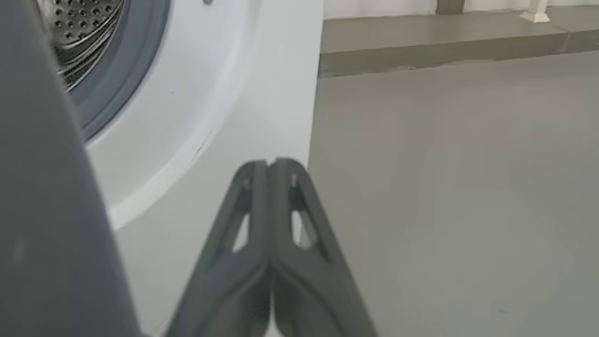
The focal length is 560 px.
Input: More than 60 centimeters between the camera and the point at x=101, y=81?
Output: no
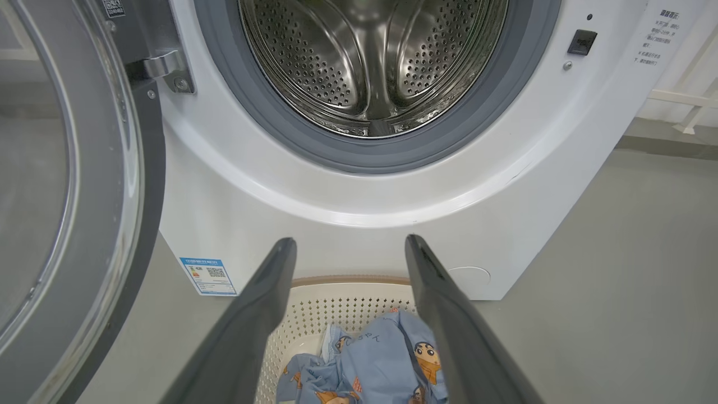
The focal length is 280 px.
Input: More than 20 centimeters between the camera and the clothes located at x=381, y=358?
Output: yes
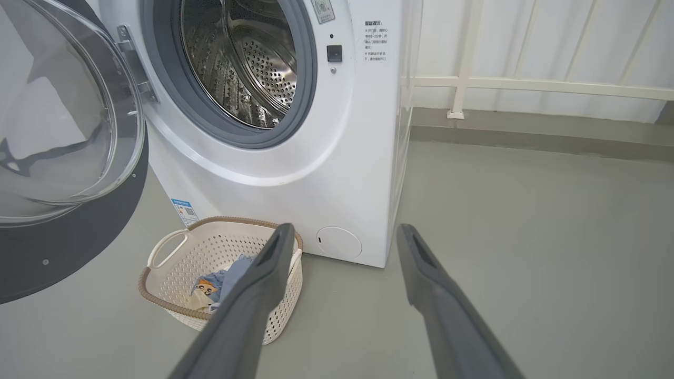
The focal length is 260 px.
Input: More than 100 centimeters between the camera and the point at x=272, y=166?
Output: no
